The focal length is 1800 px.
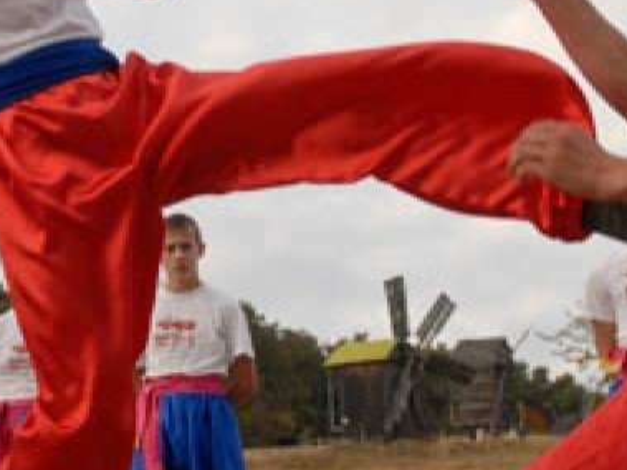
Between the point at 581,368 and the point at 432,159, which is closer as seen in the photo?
the point at 432,159

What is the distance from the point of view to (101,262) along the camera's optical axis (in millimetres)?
3890

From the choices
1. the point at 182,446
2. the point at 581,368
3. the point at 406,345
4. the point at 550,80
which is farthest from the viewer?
the point at 406,345

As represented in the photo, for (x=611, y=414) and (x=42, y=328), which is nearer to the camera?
(x=611, y=414)

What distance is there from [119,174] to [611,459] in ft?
4.37

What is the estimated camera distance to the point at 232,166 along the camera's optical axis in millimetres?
3897

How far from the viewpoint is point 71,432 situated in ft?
12.6

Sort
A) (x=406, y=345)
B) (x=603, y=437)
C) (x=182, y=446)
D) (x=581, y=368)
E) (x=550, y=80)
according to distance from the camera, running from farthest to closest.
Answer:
(x=406, y=345), (x=581, y=368), (x=182, y=446), (x=550, y=80), (x=603, y=437)

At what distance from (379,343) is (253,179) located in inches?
2491

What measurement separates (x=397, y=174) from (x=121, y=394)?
755mm

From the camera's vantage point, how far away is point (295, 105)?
3817 mm

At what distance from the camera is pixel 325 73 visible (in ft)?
12.5

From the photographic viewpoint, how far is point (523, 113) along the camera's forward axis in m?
3.71

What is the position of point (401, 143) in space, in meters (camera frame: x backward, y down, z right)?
(-3.77, -0.19, 0.18)

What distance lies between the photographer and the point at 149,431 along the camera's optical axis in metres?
9.52

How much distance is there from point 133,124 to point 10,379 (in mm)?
7603

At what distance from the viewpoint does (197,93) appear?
3.88m

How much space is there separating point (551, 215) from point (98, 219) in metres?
0.98

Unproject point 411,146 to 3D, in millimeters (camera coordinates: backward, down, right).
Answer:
(-3767, -185, 205)

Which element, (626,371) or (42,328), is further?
(626,371)

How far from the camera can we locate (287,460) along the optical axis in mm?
49239

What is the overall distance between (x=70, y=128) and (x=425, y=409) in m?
60.9

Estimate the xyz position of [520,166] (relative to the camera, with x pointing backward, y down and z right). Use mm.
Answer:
(-3259, -124, 375)
